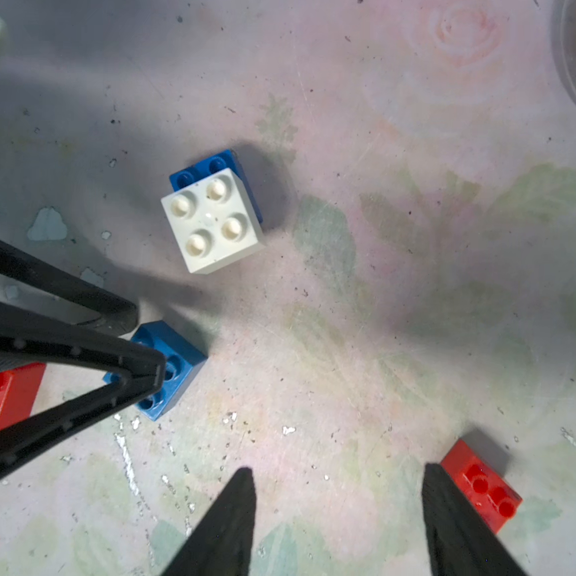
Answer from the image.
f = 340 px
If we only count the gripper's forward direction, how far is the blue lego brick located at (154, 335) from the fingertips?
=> 7.1 centimetres.
